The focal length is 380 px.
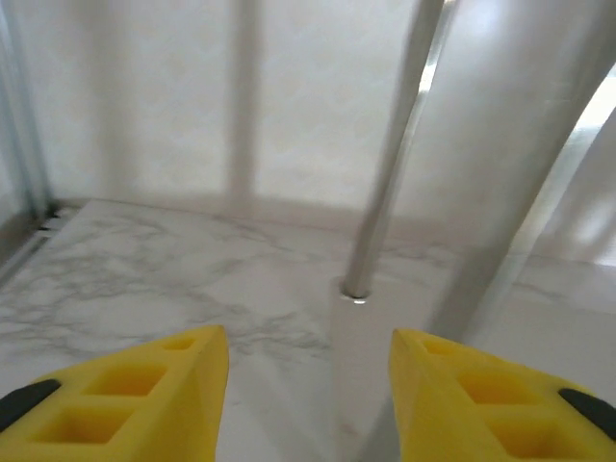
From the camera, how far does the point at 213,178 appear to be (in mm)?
505

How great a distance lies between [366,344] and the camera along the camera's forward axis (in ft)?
0.991

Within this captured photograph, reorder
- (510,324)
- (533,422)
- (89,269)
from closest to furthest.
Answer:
1. (533,422)
2. (510,324)
3. (89,269)

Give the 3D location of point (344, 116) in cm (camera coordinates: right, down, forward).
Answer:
(4.5, -13.7, 45.8)

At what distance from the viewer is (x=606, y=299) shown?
513 mm

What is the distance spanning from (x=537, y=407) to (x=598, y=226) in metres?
0.631

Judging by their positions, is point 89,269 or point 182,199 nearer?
point 89,269

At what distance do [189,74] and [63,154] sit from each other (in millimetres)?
207

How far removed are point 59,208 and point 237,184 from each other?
253 mm

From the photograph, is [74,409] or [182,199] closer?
[74,409]

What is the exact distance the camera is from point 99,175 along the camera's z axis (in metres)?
0.503

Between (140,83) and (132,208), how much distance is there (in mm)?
169

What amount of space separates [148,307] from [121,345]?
0.159 feet

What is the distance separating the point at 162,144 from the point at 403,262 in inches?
13.87

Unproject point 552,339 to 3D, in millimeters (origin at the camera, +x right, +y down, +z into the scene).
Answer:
(224, 100, 340)

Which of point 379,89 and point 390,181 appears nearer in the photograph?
point 390,181

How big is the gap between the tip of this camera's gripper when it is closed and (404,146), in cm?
20.9

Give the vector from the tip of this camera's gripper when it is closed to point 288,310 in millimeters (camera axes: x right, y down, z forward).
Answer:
(-21, 58, 312)

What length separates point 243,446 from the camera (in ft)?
0.933

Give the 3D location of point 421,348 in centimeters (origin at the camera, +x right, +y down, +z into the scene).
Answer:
(2.4, 2.5, 7.8)

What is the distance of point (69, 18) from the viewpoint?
1.305ft

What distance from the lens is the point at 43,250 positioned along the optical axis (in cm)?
42.2

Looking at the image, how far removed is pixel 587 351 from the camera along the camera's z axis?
334 millimetres

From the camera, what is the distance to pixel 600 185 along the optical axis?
51.2cm

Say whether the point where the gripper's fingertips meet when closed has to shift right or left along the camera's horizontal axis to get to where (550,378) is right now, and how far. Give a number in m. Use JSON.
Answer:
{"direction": "right", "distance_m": 0.042}

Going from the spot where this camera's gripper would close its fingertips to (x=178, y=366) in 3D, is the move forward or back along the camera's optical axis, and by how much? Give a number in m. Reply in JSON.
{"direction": "back", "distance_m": 0.025}

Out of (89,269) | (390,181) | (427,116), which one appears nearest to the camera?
(390,181)
